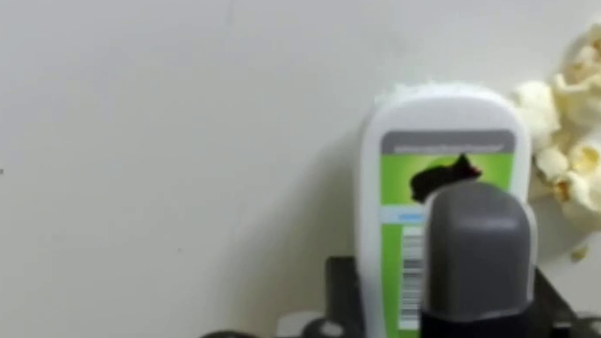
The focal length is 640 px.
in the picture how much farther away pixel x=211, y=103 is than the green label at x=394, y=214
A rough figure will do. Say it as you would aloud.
Four centimetres.
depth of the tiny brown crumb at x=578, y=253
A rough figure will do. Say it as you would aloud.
Seventeen centimetres.
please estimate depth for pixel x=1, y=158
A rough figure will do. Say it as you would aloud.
Twenty-two centimetres.
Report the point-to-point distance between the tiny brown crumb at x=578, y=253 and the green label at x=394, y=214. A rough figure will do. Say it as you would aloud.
Six centimetres.
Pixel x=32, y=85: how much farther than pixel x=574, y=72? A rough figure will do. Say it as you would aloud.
Five centimetres.
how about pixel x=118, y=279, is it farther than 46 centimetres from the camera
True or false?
False.
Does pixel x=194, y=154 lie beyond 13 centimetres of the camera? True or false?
True.
